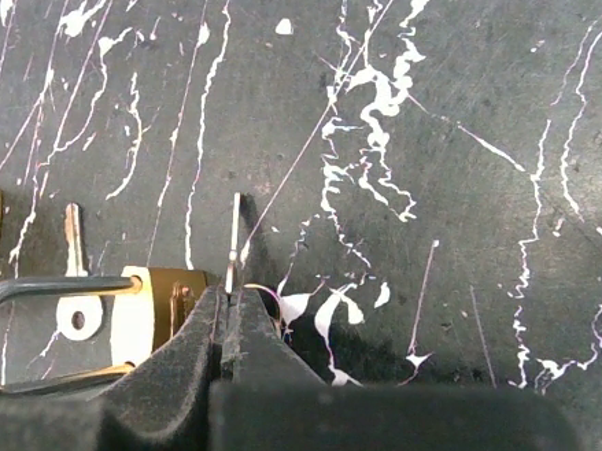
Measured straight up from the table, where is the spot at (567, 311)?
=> about 0.0cm
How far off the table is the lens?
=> about 13.5cm
